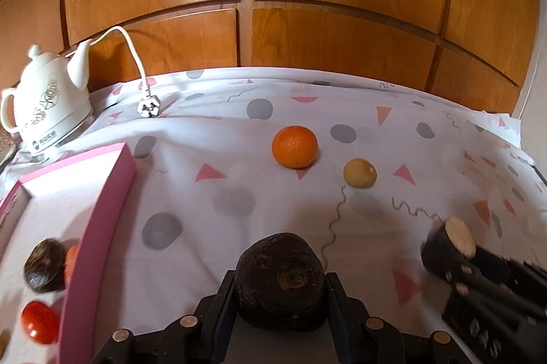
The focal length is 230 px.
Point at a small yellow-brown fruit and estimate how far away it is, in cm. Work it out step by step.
Location: (360, 173)
Edge pixels: (356, 188), (363, 159)
Span in pixels = sqrt((363 - 356)^2 + (188 - 159)^2) = 30 px
True span: about 2.5 cm
Depth = focal length * true span / span in pixels = 230 * 2.5 / 30 = 19.2 cm
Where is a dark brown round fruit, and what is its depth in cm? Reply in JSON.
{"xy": [283, 278], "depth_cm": 9.9}
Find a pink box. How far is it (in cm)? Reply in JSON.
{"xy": [92, 232], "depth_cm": 10.9}
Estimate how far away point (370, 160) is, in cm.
22.4
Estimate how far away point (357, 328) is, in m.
0.074
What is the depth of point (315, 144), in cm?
19.4
